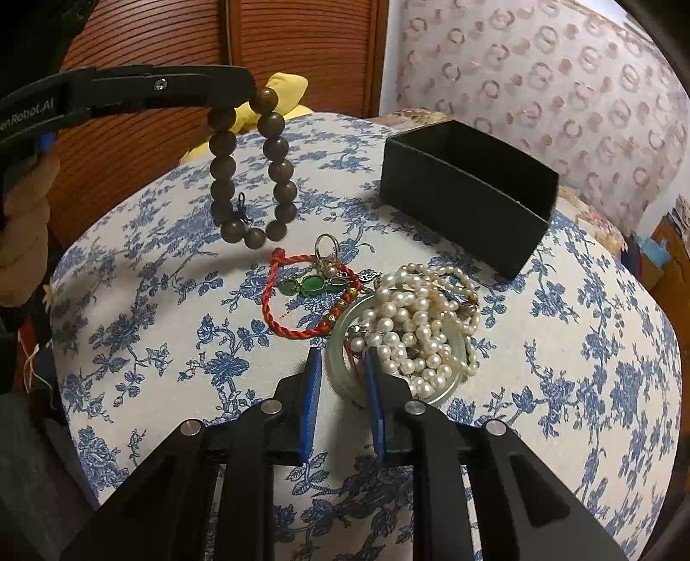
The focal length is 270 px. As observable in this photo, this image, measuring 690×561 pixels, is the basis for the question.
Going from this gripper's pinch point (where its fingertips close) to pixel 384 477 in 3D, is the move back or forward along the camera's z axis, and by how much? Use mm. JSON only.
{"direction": "back", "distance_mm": 31}

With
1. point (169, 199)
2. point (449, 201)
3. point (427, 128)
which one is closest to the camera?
point (449, 201)

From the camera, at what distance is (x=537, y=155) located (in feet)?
4.392

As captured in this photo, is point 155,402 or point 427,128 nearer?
point 155,402

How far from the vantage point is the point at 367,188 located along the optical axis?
226 mm

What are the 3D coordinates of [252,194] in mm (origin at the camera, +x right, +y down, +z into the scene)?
(-82, -87, 219)

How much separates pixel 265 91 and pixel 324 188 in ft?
0.445

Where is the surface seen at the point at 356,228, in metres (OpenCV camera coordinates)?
(0.009, -0.046, 0.192)

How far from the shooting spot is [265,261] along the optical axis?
0.563ft

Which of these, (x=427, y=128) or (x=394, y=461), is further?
(x=427, y=128)

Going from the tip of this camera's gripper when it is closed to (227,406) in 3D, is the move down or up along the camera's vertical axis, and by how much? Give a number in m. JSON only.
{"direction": "down", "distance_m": 0.021}

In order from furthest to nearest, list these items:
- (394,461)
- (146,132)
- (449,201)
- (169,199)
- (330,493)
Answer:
(146,132) → (169,199) → (449,201) → (330,493) → (394,461)

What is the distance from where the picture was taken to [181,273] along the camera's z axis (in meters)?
0.165

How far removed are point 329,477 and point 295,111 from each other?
2.346 feet

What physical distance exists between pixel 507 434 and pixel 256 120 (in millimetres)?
684

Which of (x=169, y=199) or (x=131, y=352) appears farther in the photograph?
(x=169, y=199)

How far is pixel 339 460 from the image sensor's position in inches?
4.05

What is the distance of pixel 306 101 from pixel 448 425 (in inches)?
44.09

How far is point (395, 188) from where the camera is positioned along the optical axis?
0.193 meters

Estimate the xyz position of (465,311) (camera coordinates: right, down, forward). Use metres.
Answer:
(0.072, 0.012, 0.144)

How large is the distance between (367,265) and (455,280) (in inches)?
2.33

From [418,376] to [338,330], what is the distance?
46 mm

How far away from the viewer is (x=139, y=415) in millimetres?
104

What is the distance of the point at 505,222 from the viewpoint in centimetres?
14.2

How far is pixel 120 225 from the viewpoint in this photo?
0.203m

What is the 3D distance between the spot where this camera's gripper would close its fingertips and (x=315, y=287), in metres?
0.051

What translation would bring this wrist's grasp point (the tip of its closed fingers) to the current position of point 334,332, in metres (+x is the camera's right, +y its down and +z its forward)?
(-0.006, -0.016, 0.005)
